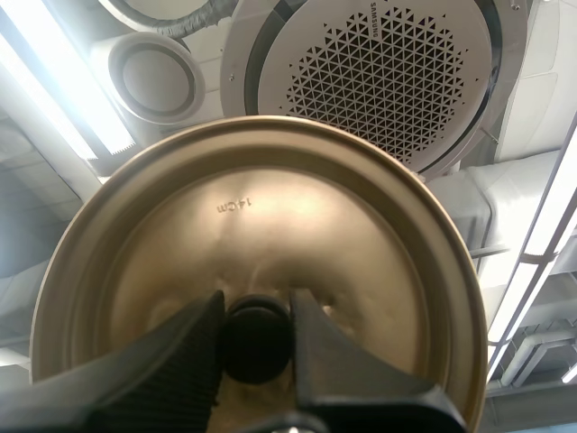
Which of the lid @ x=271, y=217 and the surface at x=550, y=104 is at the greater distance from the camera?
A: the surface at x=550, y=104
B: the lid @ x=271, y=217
A
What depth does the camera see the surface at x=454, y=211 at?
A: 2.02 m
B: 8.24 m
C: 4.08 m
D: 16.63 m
A
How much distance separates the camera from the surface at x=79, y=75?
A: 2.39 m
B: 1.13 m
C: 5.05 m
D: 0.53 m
B
